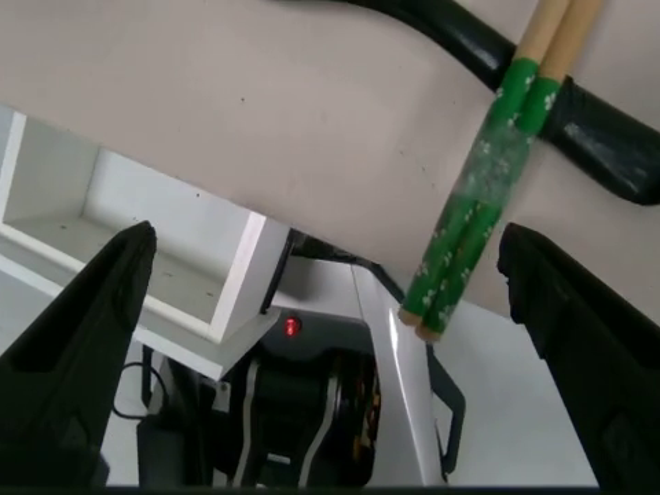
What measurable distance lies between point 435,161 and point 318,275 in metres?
0.589

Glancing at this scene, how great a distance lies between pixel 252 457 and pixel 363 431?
208mm

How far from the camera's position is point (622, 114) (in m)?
0.129

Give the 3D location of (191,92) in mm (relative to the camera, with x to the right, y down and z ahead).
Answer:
(-51, -57, 159)

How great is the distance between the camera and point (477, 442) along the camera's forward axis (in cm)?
101.1

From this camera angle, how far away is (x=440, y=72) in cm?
14.7

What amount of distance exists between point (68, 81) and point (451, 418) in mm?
779

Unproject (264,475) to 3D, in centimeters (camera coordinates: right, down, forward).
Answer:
(-11.4, 39.3, 75.7)

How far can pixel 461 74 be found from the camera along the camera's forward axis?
0.146 meters

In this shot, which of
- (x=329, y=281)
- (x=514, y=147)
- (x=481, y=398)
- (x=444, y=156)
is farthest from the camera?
(x=481, y=398)

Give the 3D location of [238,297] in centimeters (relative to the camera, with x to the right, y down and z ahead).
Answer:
(-10.0, 5.4, 47.4)

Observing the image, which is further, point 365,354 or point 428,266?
point 365,354

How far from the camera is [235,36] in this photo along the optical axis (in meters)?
0.155

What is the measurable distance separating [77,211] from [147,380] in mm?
398

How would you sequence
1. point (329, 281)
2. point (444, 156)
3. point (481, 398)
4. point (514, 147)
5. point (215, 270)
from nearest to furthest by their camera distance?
point (514, 147) < point (444, 156) < point (215, 270) < point (329, 281) < point (481, 398)

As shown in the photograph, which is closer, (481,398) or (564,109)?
(564,109)

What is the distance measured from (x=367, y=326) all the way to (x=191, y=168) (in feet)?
2.000

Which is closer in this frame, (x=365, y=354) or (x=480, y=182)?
(x=480, y=182)

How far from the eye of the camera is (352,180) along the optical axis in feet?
0.509

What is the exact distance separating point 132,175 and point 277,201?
1.717 ft

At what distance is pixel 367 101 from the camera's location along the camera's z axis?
0.151m

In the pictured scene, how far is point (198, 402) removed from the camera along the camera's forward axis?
81.2 cm

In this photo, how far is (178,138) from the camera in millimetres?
162
